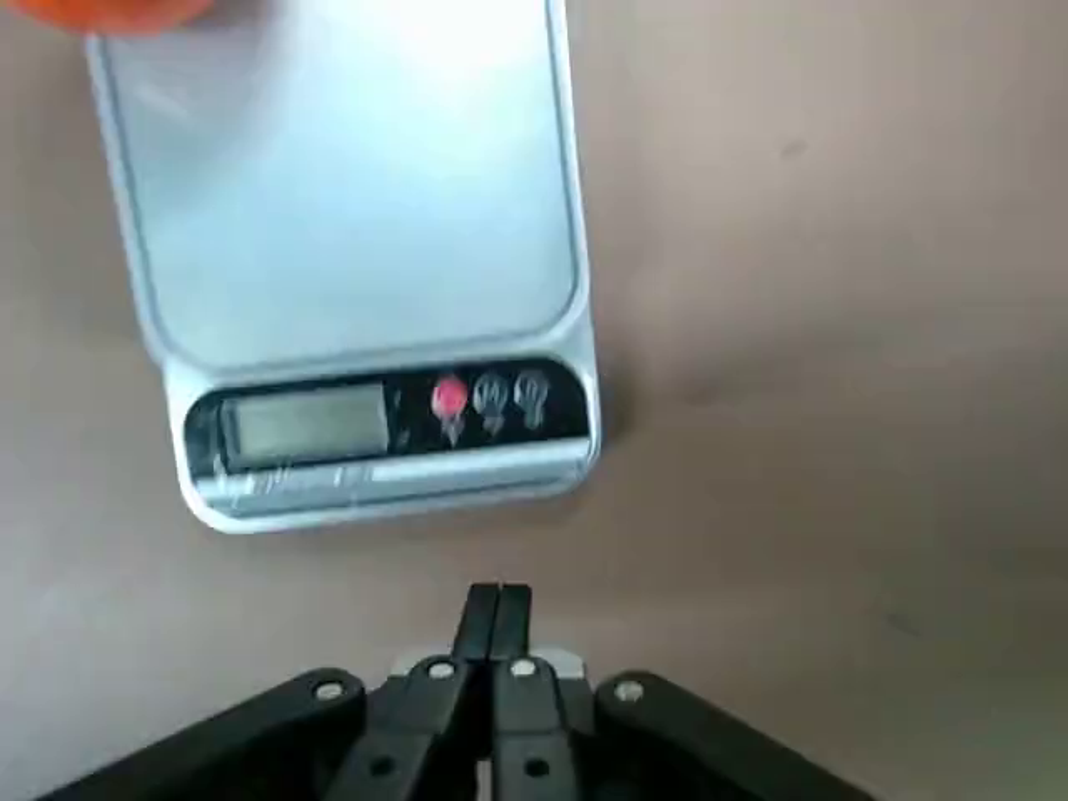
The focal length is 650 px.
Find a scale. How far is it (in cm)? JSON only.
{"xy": [361, 269], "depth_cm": 20.8}
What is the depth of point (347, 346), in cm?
21.0
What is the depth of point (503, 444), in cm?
23.4
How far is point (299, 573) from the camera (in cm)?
25.1
